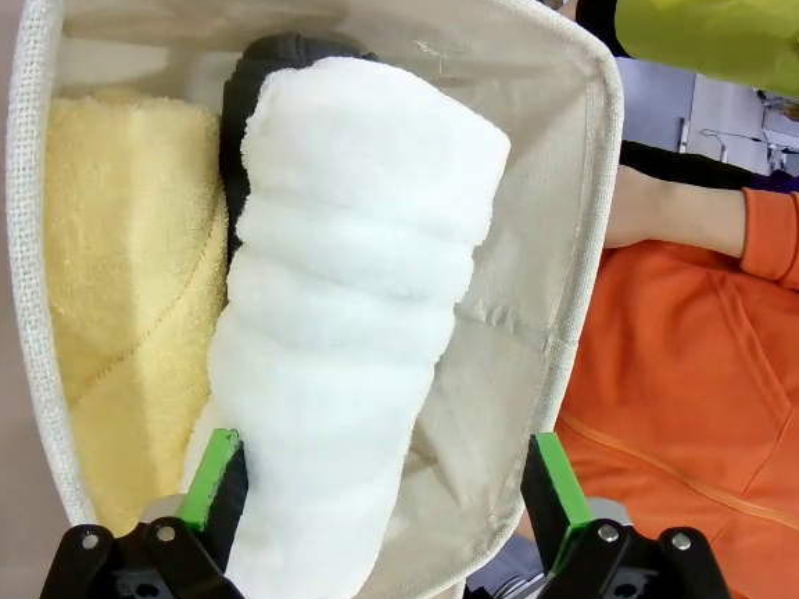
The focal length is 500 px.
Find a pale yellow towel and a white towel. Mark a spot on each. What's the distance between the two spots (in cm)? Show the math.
Pale yellow towel: pixel (132, 293), depth ≈ 15.8 cm
White towel: pixel (354, 293), depth ≈ 13.9 cm
Difference in the image plane ≈ 8.0 cm
Depth difference = 15.8 - 13.9 = 1.9 cm
Total distance = √(difference in the image plane² + depth difference²) = √(8.0² + 1.9²) = 8.2 cm
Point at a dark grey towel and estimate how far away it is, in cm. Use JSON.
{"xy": [262, 57], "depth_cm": 17.8}
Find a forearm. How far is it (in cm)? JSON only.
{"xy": [662, 204], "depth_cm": 46.0}
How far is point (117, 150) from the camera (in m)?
0.140
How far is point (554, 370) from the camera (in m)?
0.247
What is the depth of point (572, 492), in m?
0.110
